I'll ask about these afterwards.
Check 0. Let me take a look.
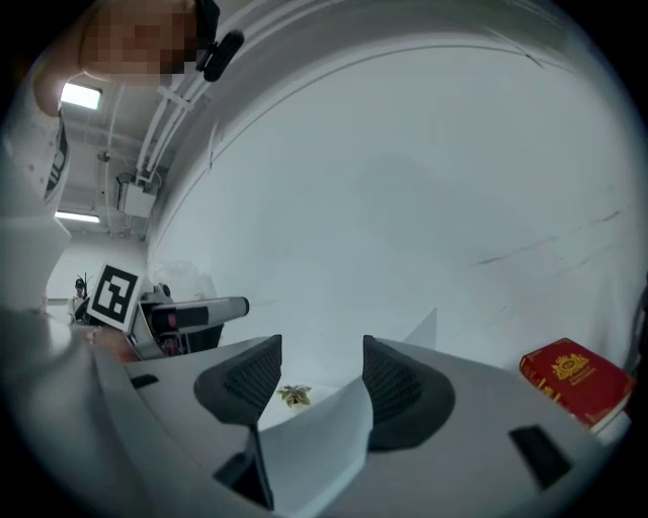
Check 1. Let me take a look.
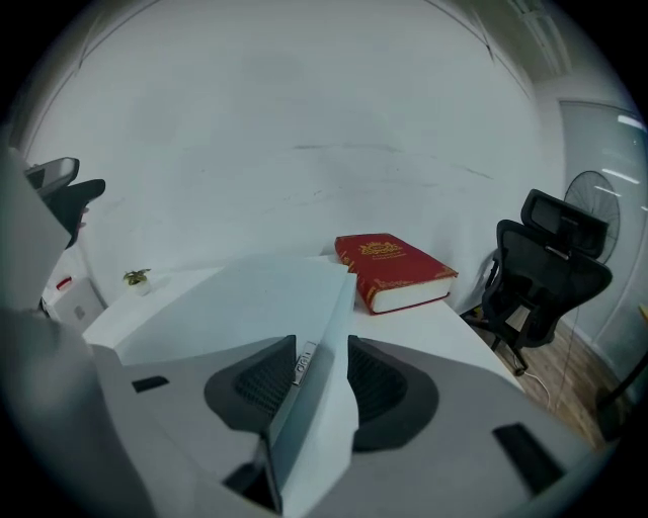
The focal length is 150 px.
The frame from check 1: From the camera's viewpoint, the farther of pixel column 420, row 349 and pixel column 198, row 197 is pixel column 198, row 197.
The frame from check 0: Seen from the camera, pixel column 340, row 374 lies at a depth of 418 mm.
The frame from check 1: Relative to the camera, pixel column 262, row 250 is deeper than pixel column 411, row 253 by 146 mm.
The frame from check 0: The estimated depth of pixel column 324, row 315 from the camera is 458 mm.
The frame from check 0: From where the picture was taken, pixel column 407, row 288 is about 360 mm away.
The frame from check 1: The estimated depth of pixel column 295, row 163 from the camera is 375 mm.
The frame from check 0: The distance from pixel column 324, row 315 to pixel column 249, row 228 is 490 mm.
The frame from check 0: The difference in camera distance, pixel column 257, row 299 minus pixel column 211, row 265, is -187 mm.
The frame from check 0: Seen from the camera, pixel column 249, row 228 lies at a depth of 633 mm.
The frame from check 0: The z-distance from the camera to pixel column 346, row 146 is 454 mm.
